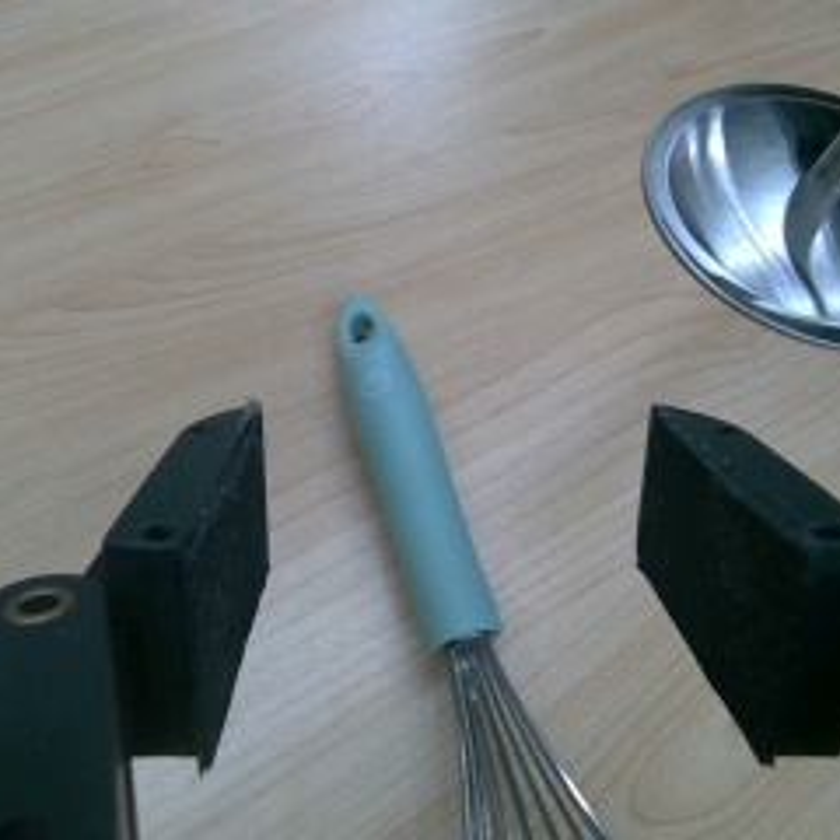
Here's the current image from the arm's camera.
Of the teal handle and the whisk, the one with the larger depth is the teal handle.
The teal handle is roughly 22 millimeters across.
